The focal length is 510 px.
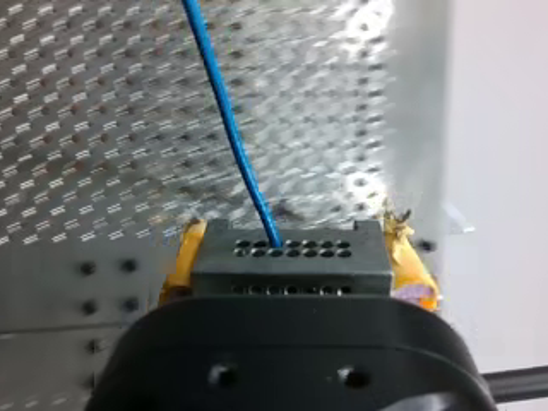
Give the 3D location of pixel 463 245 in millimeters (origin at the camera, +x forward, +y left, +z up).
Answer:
(445, -166, -35)

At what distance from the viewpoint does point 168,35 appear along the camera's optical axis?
0.383 meters

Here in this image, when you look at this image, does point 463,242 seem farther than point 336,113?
Yes

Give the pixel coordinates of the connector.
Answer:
[285, 257]

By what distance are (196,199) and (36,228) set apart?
118 mm

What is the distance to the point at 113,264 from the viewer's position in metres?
0.398

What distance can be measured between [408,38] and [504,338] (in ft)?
0.935

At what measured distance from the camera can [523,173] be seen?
440 millimetres

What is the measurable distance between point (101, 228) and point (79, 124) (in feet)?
0.258

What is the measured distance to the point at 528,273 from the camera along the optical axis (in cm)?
45.5

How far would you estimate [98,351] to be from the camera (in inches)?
15.90

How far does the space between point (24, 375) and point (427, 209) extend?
34.3 cm

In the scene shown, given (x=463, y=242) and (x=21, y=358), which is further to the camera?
(x=463, y=242)

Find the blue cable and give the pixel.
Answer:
[225, 112]

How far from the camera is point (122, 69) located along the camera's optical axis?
15.02 inches

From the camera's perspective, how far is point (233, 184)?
403 millimetres

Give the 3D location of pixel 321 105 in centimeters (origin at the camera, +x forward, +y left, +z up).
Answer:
(40.4, -3.7, 7.9)

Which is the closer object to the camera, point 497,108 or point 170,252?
point 170,252

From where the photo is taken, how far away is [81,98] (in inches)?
14.98
